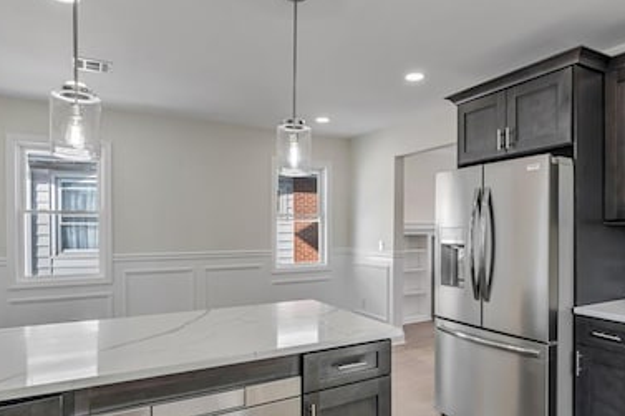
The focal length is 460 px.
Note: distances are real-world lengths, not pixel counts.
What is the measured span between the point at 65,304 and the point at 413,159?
4.94 metres

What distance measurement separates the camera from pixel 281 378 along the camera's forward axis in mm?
1845

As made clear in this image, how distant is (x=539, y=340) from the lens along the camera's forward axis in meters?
2.56

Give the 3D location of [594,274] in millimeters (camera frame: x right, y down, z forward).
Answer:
(1787, 422, 2719)

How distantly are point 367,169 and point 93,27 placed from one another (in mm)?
3733

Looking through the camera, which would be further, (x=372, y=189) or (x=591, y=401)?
(x=372, y=189)

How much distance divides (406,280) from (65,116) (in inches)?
224

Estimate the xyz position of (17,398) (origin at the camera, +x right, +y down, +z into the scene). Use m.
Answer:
(-0.89, 0.59, 1.44)

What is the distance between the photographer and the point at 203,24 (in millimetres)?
2973

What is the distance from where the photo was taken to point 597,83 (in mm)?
2749

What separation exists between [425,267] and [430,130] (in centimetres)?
275

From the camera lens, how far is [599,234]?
2749mm

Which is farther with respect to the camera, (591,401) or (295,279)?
(295,279)

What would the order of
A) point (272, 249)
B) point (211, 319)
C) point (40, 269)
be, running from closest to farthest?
1. point (211, 319)
2. point (40, 269)
3. point (272, 249)

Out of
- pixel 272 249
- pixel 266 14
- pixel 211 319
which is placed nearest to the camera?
pixel 211 319

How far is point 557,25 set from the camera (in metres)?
2.79

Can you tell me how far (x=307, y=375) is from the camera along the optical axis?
1.88m

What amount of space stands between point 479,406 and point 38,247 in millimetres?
4488

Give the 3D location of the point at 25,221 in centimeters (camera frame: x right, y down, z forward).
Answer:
(-284, 16, 485)

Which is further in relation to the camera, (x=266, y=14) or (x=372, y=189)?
(x=372, y=189)

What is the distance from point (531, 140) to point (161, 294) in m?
4.20

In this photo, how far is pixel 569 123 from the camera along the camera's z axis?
267cm

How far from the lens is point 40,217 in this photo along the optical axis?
4961 mm
